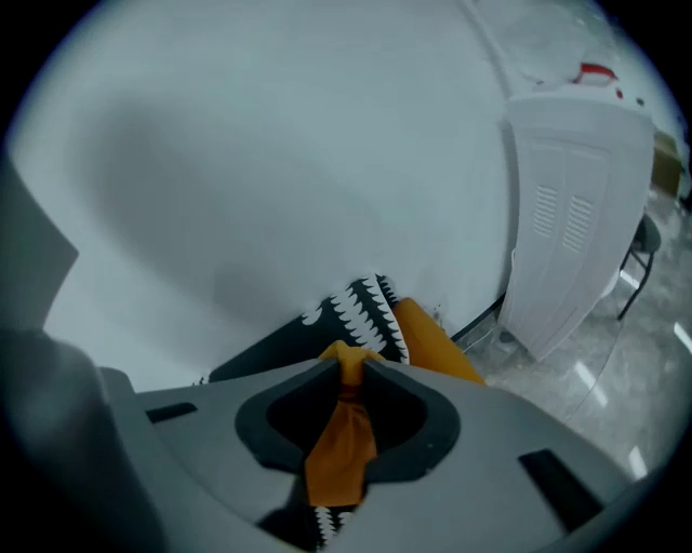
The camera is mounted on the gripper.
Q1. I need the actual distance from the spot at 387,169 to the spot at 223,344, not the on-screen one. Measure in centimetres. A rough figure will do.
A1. 46 centimetres

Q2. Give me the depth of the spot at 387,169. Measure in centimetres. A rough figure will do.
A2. 21 centimetres

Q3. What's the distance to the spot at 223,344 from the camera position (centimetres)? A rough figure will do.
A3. 29 centimetres

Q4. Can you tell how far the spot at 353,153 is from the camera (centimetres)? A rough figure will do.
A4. 19 centimetres

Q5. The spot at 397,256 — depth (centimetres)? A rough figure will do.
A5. 30 centimetres

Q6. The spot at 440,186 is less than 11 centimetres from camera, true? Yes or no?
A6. No

